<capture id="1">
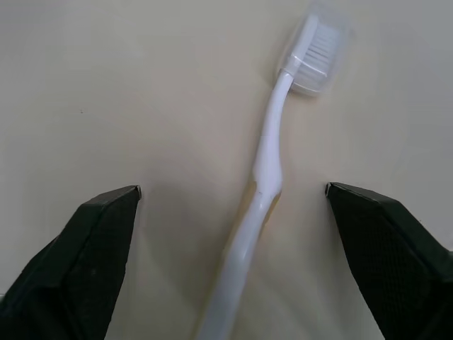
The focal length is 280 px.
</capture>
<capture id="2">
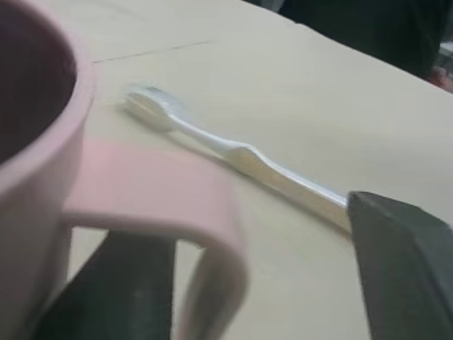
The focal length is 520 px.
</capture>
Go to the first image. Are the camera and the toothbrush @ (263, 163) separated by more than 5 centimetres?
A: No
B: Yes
B
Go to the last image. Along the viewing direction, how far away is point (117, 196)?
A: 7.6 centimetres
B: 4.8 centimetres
A
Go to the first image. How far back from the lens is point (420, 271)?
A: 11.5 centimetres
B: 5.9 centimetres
B
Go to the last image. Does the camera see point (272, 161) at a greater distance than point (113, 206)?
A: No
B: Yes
B
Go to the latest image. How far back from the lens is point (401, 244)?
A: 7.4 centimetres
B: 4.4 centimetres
A
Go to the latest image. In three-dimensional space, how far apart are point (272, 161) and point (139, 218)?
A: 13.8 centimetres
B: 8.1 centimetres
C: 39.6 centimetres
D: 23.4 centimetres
D
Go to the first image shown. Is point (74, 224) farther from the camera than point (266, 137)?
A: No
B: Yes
A
